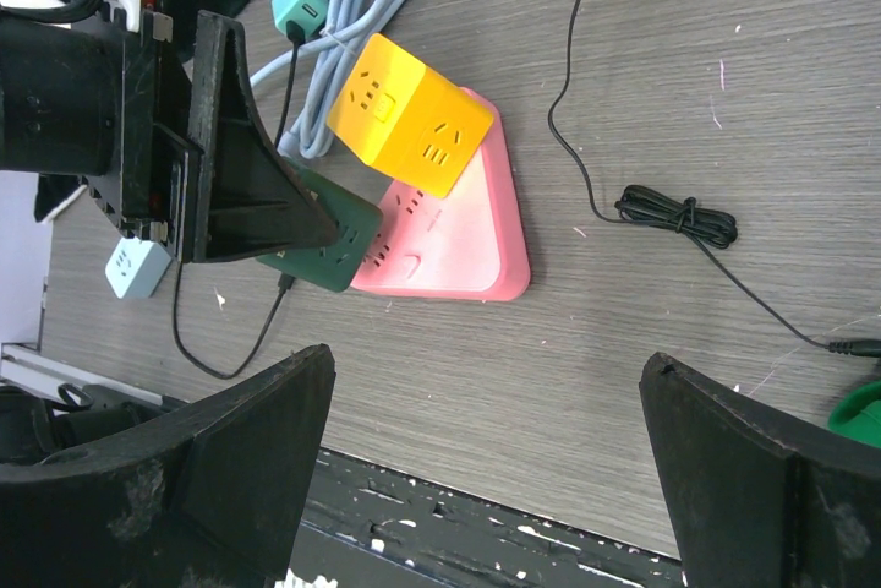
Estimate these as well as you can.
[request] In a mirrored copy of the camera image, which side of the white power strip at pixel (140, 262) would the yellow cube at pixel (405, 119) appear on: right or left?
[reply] left
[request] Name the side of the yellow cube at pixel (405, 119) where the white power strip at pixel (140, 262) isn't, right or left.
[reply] right
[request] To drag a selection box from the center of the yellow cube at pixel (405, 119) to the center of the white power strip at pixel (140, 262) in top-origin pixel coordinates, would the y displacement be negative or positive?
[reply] positive
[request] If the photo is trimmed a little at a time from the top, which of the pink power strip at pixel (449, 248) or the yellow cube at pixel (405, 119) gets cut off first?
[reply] the yellow cube
